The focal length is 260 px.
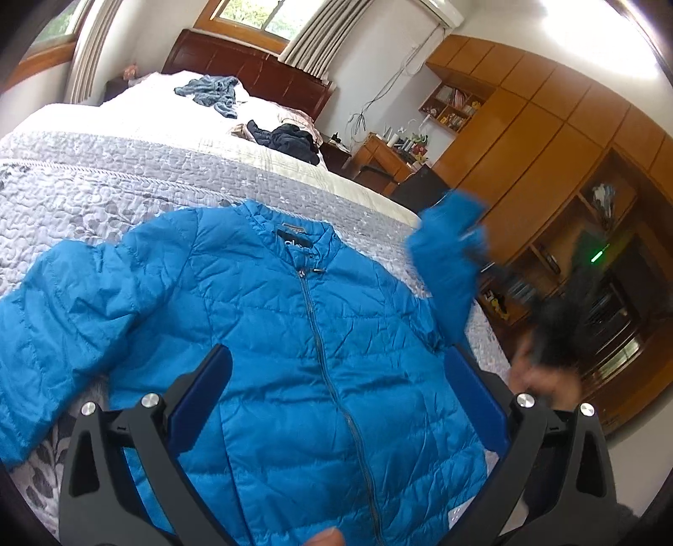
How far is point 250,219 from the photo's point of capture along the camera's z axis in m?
0.377

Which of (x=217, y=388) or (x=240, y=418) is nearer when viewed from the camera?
(x=217, y=388)

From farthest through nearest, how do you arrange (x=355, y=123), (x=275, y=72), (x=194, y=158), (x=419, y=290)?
(x=355, y=123) > (x=275, y=72) > (x=419, y=290) > (x=194, y=158)

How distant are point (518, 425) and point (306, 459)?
19.2cm

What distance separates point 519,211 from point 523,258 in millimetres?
308

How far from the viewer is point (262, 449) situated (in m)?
0.176

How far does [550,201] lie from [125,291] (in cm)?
188.9

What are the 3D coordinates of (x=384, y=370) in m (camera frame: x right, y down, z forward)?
(0.062, 0.119, 0.319)

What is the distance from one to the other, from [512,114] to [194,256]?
7.437 ft

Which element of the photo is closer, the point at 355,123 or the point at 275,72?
the point at 275,72

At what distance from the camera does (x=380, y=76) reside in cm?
238.1

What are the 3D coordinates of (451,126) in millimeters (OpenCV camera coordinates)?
(1332, -1782, 2409)

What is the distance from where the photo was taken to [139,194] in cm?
29.3

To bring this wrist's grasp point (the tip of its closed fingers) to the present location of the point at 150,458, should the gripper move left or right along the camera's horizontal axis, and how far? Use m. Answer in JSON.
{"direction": "left", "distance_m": 0.047}

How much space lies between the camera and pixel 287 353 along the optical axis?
0.268 m

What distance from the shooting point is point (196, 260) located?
282mm

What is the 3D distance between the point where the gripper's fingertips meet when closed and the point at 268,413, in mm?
128

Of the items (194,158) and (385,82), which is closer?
(194,158)

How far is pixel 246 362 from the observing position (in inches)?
9.20

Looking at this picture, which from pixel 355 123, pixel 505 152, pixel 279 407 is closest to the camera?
pixel 279 407

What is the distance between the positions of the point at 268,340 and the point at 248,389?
67 mm

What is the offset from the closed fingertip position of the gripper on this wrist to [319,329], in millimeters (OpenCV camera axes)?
(-22, 29, 188)

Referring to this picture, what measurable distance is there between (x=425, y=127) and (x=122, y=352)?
144.13 inches

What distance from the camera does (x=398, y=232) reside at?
72.3 centimetres

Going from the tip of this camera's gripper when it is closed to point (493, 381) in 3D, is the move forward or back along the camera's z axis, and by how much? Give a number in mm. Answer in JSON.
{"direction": "back", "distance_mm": 52}

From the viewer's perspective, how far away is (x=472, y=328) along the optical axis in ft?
1.979

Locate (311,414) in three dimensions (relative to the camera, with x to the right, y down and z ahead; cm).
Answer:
(-2.4, 13.1, 22.3)
